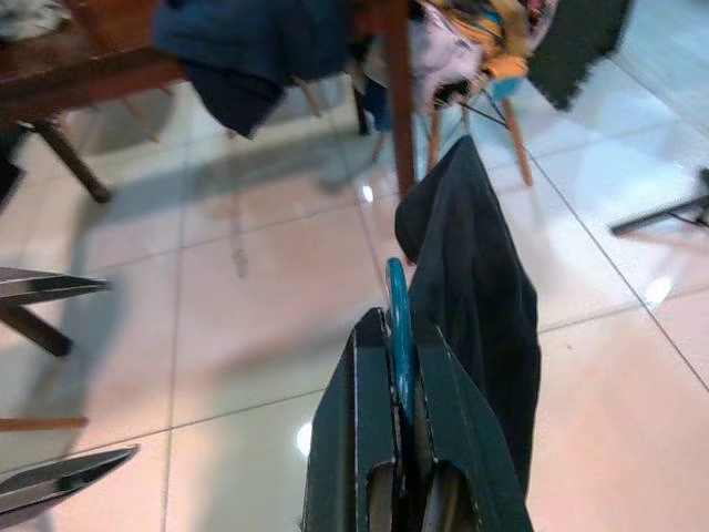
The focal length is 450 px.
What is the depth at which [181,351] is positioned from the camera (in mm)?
1091

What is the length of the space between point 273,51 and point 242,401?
2.312ft

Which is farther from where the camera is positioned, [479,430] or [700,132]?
[700,132]

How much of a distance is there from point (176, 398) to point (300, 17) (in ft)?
2.718

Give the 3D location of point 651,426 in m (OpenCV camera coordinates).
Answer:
(0.546, 0.305, 0.812)

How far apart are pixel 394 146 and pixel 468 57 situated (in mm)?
235

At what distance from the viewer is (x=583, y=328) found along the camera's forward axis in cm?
93.2

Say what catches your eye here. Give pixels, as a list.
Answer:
- blue hanger (398,331)

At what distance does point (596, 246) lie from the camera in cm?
104.6

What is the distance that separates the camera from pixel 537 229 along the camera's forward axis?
3.621 feet

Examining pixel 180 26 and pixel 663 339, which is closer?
pixel 180 26

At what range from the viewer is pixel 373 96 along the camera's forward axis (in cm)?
95.7

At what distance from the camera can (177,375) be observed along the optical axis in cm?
105.2

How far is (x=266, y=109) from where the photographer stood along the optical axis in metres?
0.716

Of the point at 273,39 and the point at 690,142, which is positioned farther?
the point at 690,142

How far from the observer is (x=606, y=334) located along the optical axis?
918 millimetres

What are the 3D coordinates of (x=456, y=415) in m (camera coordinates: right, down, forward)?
(0.017, 0.025, 0.073)

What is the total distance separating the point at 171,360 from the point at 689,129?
1503 millimetres
